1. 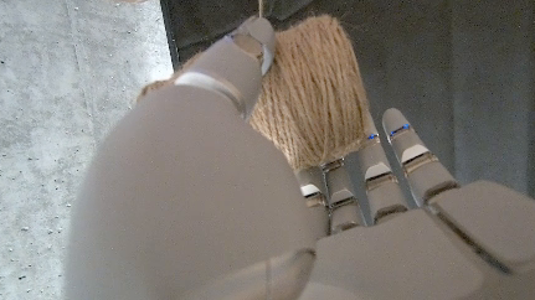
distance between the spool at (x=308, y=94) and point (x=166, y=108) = 7 cm
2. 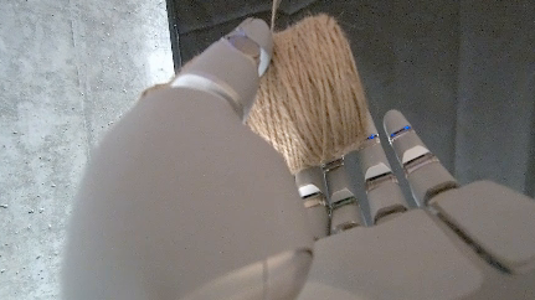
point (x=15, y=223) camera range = 65 cm
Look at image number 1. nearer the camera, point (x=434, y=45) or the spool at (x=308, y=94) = the spool at (x=308, y=94)
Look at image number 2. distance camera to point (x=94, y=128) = 75 cm
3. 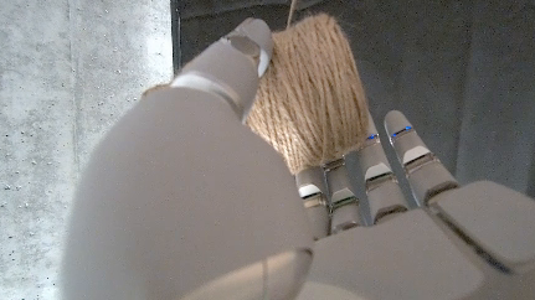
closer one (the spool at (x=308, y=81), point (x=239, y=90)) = point (x=239, y=90)
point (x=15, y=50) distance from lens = 62 cm
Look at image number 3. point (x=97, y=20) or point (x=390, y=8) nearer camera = point (x=390, y=8)
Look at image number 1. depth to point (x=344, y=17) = 44 cm
